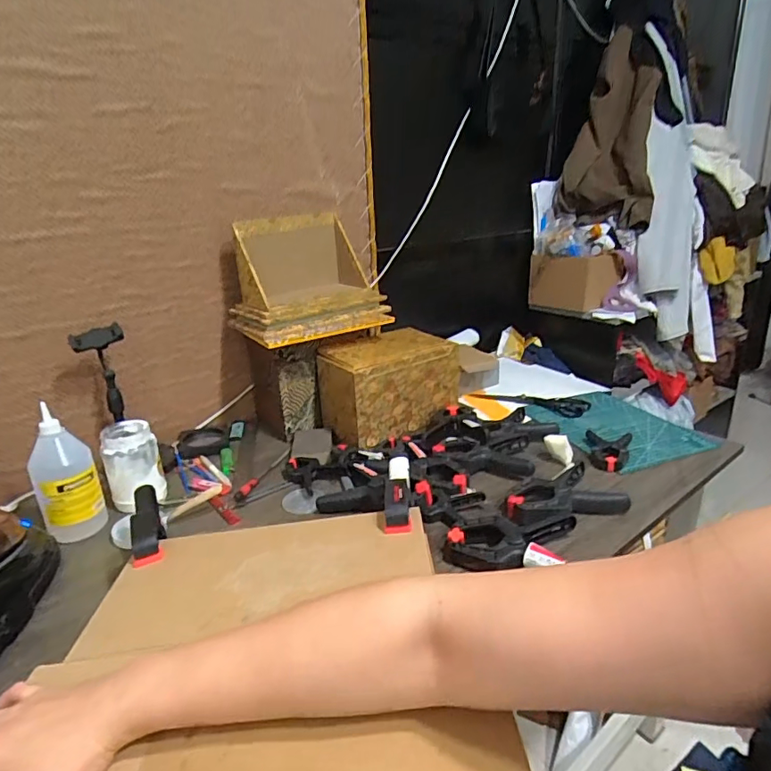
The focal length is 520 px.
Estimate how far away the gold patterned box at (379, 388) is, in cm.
98.4
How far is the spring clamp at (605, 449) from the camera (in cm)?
87.0
